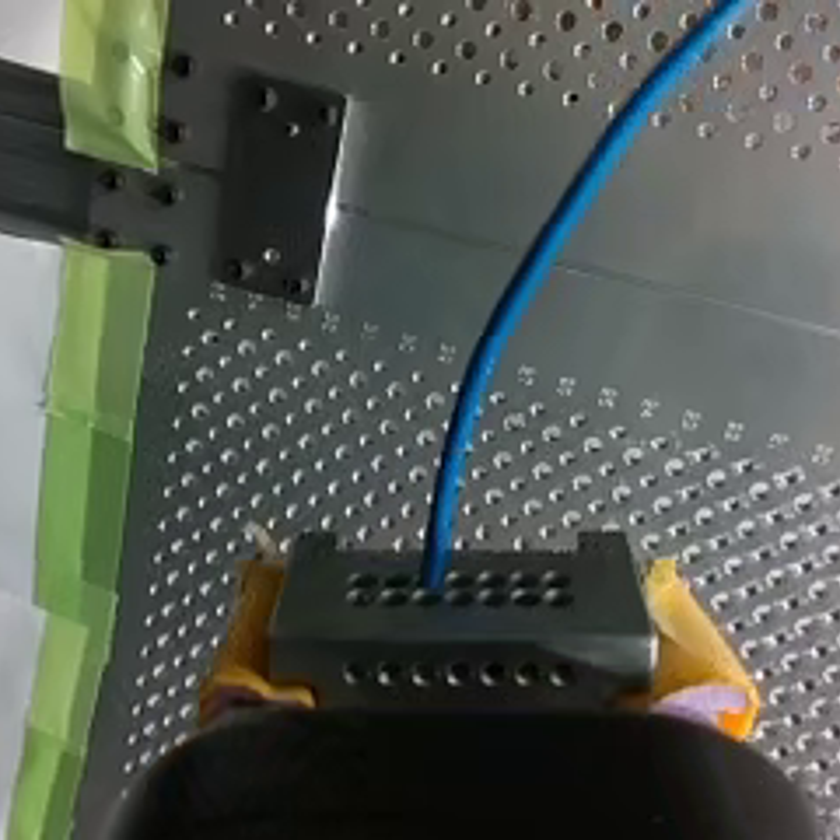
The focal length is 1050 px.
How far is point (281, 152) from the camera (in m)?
0.49
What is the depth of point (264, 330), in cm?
52.7
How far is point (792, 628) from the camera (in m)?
0.51
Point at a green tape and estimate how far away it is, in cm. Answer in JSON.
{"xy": [124, 57], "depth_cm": 49.8}
